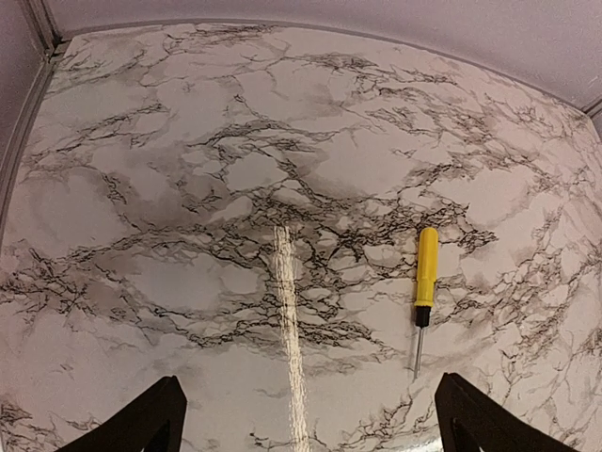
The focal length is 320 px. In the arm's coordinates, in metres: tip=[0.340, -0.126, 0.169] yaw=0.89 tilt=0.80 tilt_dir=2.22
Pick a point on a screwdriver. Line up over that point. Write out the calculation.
Screwdriver: at (429, 237)
Spot straight below the gripper: (264, 366)
Gap right in the image ≈ 0.157 m
Gap up in the image ≈ 0.114 m
Image right, in the arm's axes = (cos(yaw), sin(yaw)) = (cos(0.89), sin(0.89)) = (0.629, 0.777)
Image up, in the arm's axes = (-sin(yaw), cos(yaw)) = (-0.777, 0.629)
Move = gap right × image right + gap up × image up = 0.157 × (0.629, 0.777) + 0.114 × (-0.777, 0.629) = (0.010, 0.194) m
Target = tip + move = (0.340, -0.126) + (0.010, 0.194) = (0.350, 0.068) m
Length of the move = √(0.010² + 0.194²) = 0.194 m
Already lined up (within 0.02 m)? 0.194 ≥ 0.02, so no
